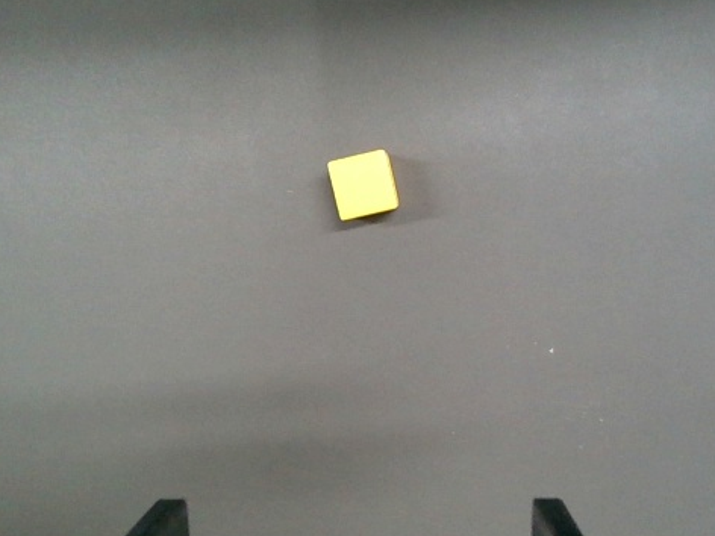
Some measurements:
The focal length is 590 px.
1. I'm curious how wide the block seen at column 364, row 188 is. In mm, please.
52 millimetres
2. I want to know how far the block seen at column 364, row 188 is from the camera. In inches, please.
19.3 inches
